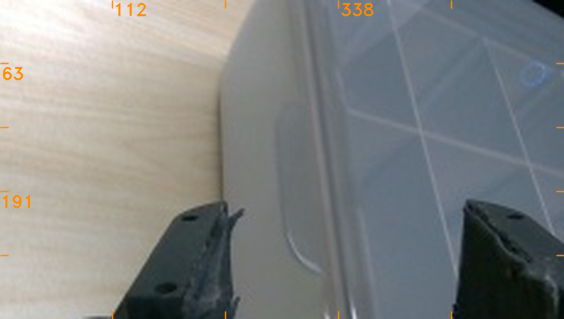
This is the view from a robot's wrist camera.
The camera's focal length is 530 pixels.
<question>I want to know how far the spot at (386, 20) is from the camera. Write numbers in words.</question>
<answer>Twenty-three centimetres</answer>
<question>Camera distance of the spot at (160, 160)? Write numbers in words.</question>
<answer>Twenty-one centimetres</answer>
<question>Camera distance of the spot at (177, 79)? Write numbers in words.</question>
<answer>Twenty-three centimetres</answer>
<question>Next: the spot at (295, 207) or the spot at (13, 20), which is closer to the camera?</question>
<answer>The spot at (295, 207)</answer>
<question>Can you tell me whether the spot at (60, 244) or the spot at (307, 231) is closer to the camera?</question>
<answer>The spot at (307, 231)</answer>
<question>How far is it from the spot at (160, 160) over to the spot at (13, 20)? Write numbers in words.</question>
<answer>Seven centimetres</answer>
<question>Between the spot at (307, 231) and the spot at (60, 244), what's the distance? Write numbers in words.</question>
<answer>Eight centimetres</answer>
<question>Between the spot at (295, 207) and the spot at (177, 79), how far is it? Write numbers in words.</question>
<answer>Ten centimetres</answer>
